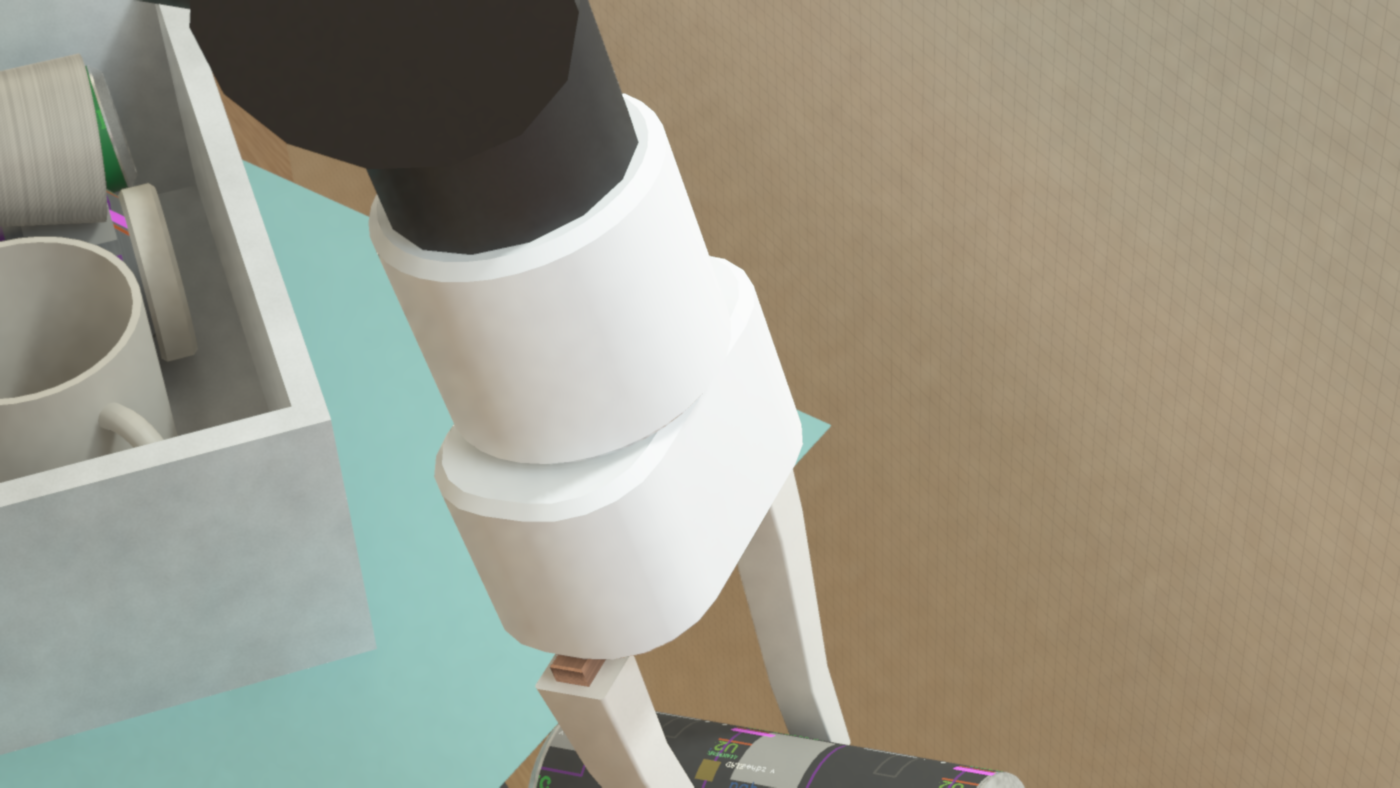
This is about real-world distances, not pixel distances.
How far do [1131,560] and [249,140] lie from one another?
1.608 metres

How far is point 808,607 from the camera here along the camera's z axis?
2.394ft

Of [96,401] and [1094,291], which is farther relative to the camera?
[1094,291]

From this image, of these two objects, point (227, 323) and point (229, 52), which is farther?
point (227, 323)

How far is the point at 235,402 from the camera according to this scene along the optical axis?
111.6 cm

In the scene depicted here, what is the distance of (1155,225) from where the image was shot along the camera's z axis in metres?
1.093

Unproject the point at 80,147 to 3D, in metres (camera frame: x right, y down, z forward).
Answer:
(-0.233, -0.093, 1.034)

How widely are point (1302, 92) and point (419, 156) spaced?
0.499 meters

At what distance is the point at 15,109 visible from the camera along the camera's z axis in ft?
3.384

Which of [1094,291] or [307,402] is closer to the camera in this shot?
[307,402]

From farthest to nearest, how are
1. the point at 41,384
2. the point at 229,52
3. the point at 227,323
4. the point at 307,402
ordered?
the point at 227,323
the point at 41,384
the point at 307,402
the point at 229,52

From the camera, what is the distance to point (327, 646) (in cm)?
101.2

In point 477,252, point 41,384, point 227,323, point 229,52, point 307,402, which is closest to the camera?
point 229,52

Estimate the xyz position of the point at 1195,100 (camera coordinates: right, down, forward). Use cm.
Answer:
(18.6, -11.0, 103.2)

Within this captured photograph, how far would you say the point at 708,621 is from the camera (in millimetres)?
1764

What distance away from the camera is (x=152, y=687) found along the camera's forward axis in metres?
0.997

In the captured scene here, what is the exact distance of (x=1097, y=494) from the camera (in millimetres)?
1229

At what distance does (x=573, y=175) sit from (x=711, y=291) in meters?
0.056

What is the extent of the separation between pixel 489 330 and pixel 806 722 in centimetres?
20.4

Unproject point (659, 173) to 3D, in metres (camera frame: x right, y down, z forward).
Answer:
(-0.009, -0.047, 0.592)

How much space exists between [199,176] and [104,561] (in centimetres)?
26.7

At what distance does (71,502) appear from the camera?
0.925m

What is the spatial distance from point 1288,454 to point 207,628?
1.381 feet
